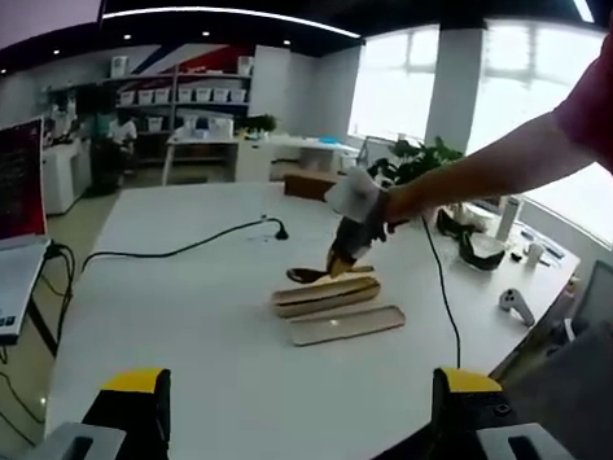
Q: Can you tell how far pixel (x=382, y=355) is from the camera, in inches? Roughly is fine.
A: 16 in.
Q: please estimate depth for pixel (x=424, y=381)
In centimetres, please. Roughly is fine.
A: 36 cm.
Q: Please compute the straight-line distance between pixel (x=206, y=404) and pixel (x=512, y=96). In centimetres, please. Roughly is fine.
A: 316 cm.
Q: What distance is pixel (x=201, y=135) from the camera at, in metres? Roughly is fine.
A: 3.16 m.
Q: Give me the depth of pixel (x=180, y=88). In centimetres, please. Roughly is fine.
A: 485 cm.
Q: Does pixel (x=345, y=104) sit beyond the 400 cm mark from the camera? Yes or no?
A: Yes.
